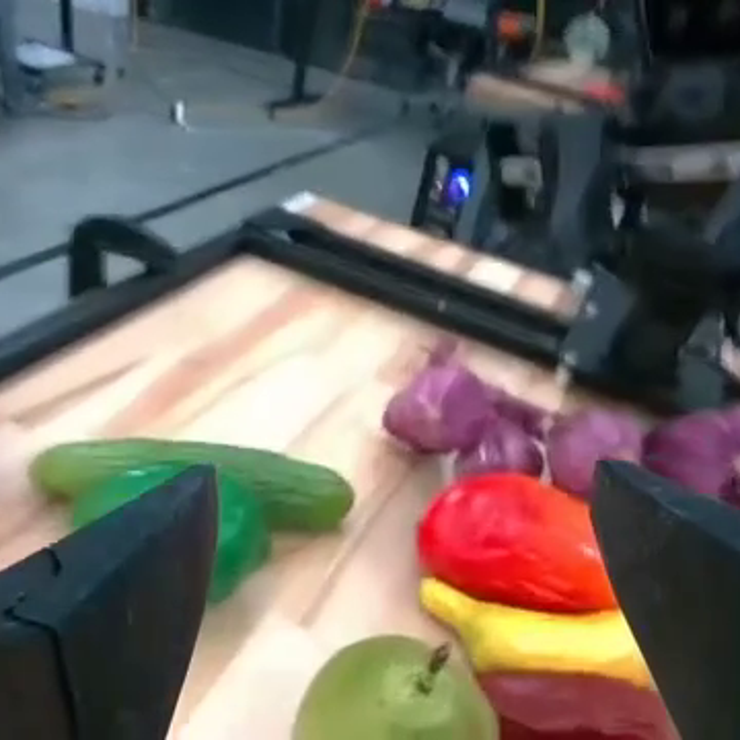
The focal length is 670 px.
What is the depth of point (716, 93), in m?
0.261
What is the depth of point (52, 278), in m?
2.152
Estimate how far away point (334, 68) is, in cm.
429.2
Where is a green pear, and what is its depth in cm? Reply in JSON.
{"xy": [389, 691], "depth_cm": 21.5}
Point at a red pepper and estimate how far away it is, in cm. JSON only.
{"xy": [508, 543], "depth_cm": 31.4}
